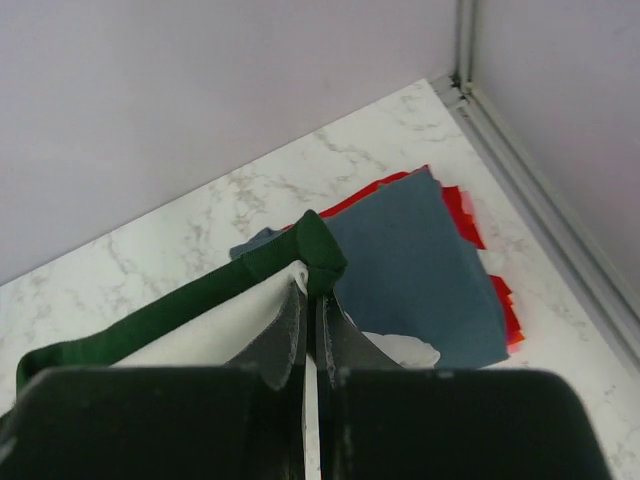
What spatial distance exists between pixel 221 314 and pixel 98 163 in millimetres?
527

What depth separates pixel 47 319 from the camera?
67.6 cm

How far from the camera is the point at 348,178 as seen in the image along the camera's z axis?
60.7 centimetres

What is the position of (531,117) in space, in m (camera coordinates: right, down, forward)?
(0.288, -0.167, 0.523)

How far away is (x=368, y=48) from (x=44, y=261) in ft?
2.26

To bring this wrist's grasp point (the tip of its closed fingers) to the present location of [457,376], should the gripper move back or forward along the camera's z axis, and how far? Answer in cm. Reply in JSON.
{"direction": "back", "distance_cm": 11.5}

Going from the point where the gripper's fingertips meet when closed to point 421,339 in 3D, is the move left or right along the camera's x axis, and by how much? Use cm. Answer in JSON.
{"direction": "right", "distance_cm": 9.7}

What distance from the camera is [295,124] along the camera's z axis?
638 mm

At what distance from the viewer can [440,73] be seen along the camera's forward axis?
642 mm

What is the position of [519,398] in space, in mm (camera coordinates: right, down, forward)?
(17, 13, 32)

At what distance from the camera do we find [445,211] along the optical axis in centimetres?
39.8

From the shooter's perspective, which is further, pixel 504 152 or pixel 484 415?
pixel 504 152

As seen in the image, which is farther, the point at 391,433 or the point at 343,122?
the point at 343,122

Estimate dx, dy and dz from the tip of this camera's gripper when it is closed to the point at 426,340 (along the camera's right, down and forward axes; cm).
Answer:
(10.2, 7.1, 21.1)

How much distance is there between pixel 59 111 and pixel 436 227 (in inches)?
18.88

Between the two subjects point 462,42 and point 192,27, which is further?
point 462,42

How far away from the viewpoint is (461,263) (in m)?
0.37

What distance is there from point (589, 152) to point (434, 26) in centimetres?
28.1

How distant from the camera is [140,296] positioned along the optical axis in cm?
63.7

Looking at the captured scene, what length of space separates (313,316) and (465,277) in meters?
0.29

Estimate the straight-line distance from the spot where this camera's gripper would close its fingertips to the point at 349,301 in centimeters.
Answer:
26.1

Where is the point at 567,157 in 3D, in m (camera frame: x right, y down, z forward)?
(0.311, -0.104, 0.483)

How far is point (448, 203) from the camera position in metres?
0.48

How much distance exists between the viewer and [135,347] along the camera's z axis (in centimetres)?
18.4

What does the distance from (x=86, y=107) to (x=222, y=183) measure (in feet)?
0.77

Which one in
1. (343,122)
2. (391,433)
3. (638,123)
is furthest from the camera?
(343,122)

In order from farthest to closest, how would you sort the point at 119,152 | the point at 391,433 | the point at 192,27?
the point at 119,152 > the point at 192,27 > the point at 391,433
